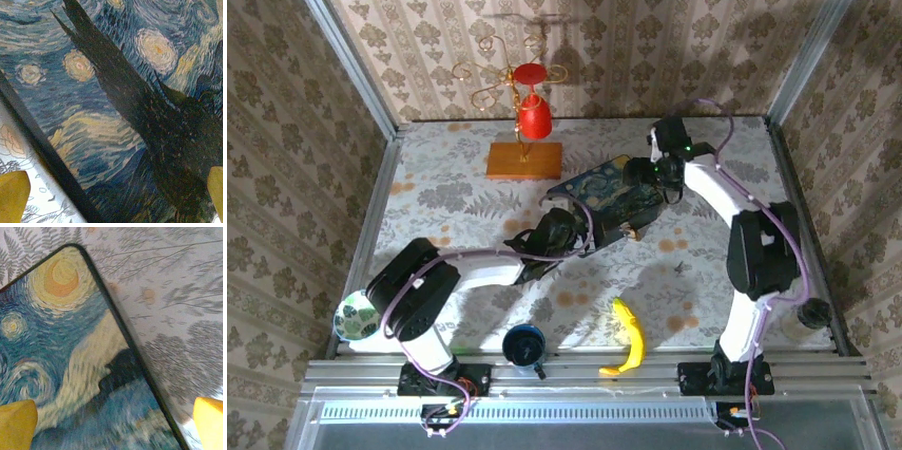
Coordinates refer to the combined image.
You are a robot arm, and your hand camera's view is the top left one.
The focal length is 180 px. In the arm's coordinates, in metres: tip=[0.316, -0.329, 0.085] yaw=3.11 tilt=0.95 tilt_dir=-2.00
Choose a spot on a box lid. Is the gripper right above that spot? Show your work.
Box lid: at (103, 93)
Going straight down, the gripper lands at: (118, 177)
Error right in the image ≈ -0.018 m
Error up in the image ≈ 0.036 m
Image right, in the arm's axes = (cos(yaw), sin(yaw)) = (cos(3.11), sin(3.11)) = (-1.000, 0.032)
Image up, in the arm's axes = (-sin(yaw), cos(yaw)) = (-0.032, -1.000)
Move = error right × image right + error up × image up = -0.018 × (-1.000, 0.032) + 0.036 × (-0.032, -1.000) = (0.017, -0.037) m
Target = tip + move = (0.316, -0.329) + (0.017, -0.037) = (0.333, -0.366) m
Distance to move = √(0.017² + (-0.037)²) = 0.041 m
Lined up (within 0.02 m)? 0.041 ≥ 0.02, so no
